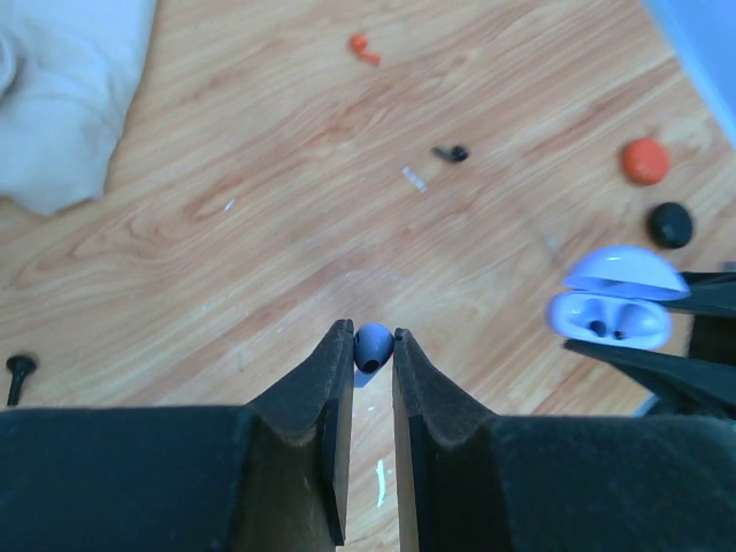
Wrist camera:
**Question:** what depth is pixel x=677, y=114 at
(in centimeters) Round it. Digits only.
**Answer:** 50

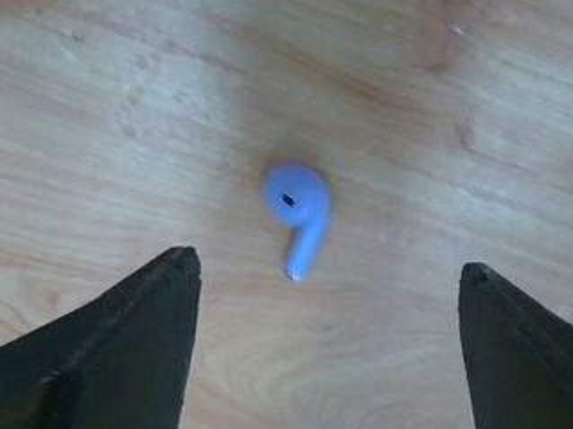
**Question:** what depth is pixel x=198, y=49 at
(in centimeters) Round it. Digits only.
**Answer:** 17

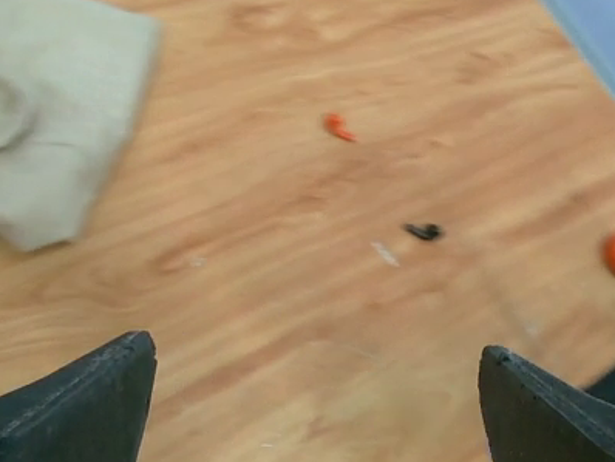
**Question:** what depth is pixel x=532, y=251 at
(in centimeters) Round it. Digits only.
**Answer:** 56

